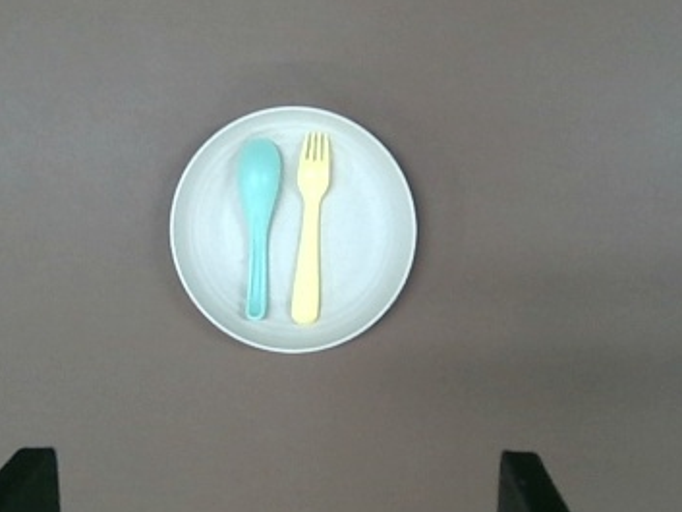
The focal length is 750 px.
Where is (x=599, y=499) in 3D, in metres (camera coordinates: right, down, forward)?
(0.215, 0.202, 0.637)

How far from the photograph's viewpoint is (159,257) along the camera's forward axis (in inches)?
24.44

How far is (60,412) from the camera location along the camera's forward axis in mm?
629

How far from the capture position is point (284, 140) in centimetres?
60.9

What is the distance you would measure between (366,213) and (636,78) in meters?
0.248

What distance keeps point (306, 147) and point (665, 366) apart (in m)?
0.348

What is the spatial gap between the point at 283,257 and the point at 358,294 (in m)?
0.069

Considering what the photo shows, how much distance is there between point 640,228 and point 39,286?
0.501 m

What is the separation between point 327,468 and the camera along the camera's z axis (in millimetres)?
634

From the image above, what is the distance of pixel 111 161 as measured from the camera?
2.015ft

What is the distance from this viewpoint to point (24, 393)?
62.8cm

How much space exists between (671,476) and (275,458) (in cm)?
33.0

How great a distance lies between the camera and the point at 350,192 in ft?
2.014

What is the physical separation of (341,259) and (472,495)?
8.88 inches

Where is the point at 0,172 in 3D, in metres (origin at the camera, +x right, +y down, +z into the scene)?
(-0.284, -0.069, 0.614)

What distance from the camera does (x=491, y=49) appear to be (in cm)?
60.8

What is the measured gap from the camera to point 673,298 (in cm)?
62.4

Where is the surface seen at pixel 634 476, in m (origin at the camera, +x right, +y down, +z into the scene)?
(0.244, 0.183, 0.636)
